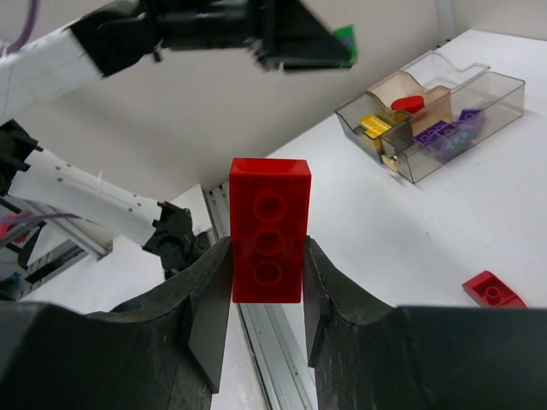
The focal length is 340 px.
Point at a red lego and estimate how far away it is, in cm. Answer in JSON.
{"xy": [268, 188], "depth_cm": 12.9}
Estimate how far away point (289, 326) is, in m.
0.483
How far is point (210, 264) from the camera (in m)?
0.108
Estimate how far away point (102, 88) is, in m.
0.684
